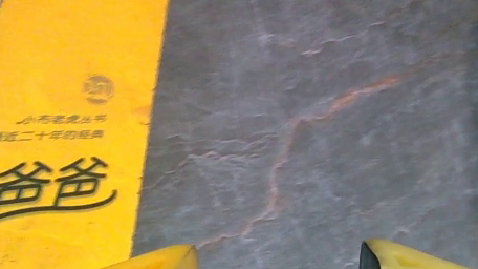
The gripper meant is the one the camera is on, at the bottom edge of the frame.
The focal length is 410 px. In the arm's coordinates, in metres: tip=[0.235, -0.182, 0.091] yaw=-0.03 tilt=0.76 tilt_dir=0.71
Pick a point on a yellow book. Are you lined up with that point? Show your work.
Yellow book: pixel (39, 67)
Spot straight below the gripper: (162, 206)
Offset right in the image ≈ -0.044 m
Offset up in the image ≈ 0.051 m
Image right, in the arm's axes = (cos(yaw), sin(yaw)) = (cos(-0.03), sin(-0.03)) = (1.000, -0.030)
Image up, in the arm's axes = (-sin(yaw), cos(yaw)) = (0.030, 1.000)
Move = offset right × image right + offset up × image up = -0.044 × (1.000, -0.030) + 0.051 × (0.030, 1.000) = (-0.042, 0.052) m
Goal = tip + move = (0.235, -0.182) + (-0.042, 0.052) = (0.193, -0.130) m
Distance to move = √((-0.042)² + 0.052²) = 0.067 m
Lined up (within 0.02 m)? 0.067 ≥ 0.02, so no
